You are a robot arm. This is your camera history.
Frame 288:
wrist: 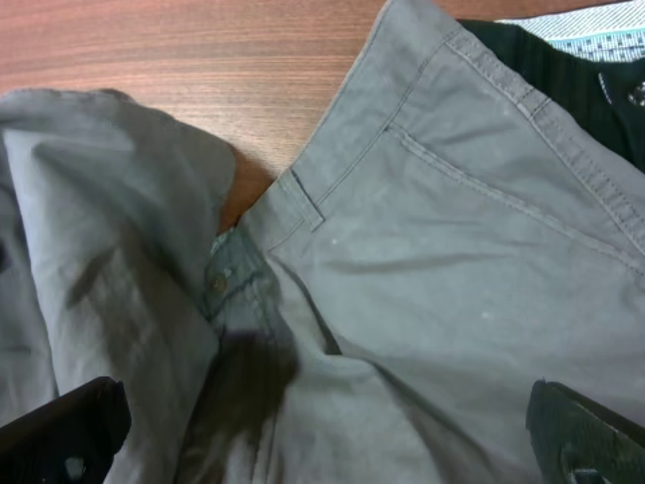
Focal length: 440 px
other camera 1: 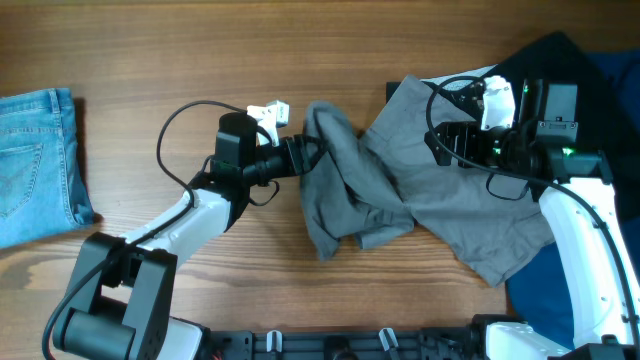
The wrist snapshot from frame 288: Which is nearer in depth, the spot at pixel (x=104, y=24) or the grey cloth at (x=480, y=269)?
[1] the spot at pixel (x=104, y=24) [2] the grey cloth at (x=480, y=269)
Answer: 2
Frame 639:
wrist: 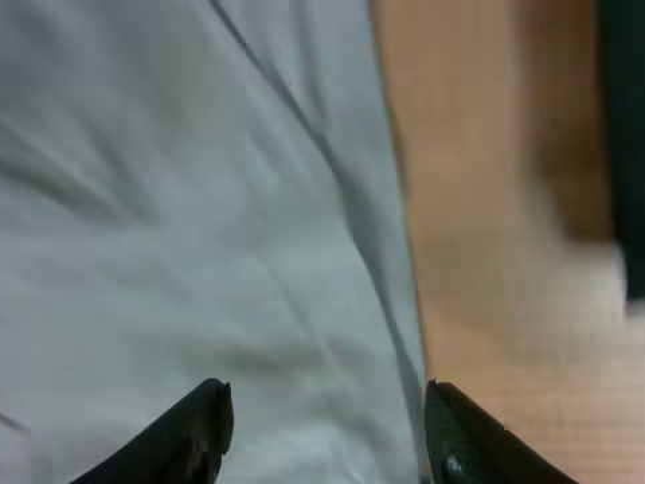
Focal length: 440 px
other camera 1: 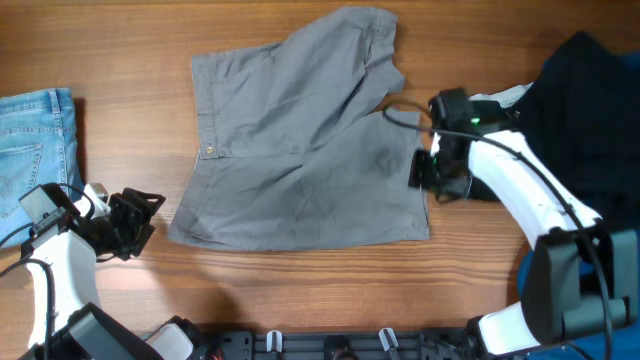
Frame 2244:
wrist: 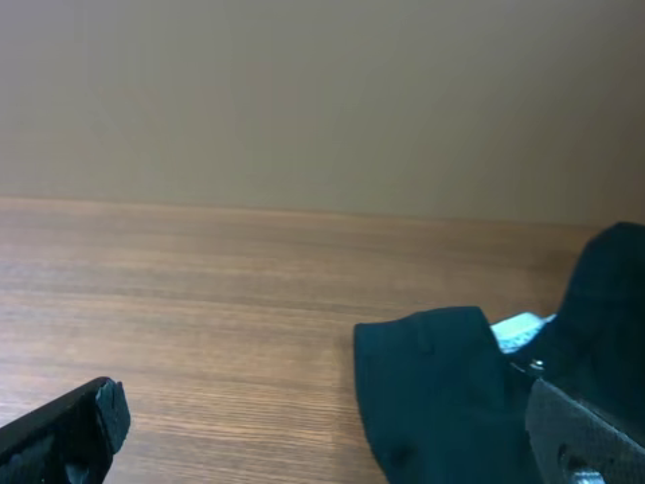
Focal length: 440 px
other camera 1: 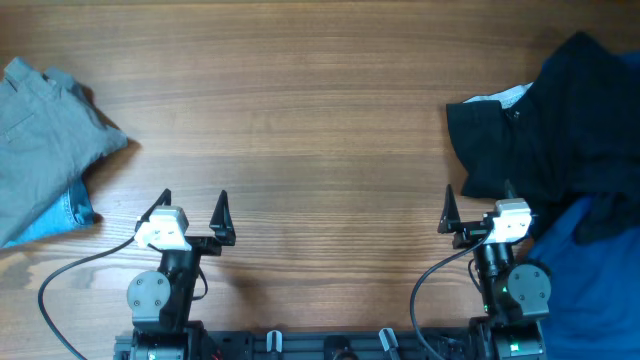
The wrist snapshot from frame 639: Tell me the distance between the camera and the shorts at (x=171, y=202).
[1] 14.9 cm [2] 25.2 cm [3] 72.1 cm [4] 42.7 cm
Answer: 1
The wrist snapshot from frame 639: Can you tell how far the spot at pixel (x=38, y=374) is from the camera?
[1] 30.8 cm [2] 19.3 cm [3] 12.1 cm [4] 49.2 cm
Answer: 2
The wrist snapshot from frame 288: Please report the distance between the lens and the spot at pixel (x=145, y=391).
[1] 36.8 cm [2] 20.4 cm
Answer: 2
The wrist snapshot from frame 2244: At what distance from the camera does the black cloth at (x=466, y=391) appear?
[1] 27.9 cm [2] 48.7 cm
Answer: 1
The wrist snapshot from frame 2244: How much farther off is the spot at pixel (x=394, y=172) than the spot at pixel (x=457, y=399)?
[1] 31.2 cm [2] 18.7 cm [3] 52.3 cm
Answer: 1
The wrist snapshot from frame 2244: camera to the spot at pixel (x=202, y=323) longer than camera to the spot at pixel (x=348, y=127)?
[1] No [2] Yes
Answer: 1
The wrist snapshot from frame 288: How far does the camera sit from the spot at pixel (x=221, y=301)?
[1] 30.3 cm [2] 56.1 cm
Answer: 1
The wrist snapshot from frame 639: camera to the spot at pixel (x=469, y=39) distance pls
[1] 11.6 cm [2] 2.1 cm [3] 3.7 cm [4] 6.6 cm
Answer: 1
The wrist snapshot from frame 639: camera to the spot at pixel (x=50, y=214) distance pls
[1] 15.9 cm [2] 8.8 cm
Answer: 1
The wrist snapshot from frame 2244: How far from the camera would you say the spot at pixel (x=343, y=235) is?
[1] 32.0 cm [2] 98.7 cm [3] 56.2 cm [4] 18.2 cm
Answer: 3
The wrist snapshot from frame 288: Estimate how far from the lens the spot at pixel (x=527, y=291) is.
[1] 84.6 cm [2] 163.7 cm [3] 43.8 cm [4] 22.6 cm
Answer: 4
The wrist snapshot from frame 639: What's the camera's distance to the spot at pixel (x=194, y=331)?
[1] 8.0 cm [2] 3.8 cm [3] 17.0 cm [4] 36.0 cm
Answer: 3
